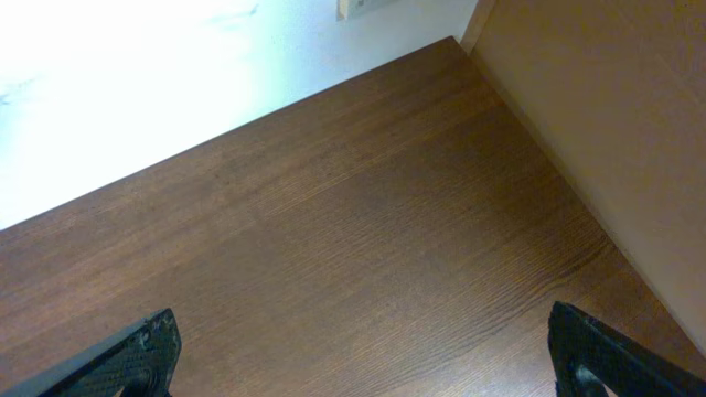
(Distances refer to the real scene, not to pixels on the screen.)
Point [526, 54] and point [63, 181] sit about 66 cm from each other.
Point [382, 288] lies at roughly 46 cm from the camera.
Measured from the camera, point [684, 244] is 44 cm away.
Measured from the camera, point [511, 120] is 57 cm away.
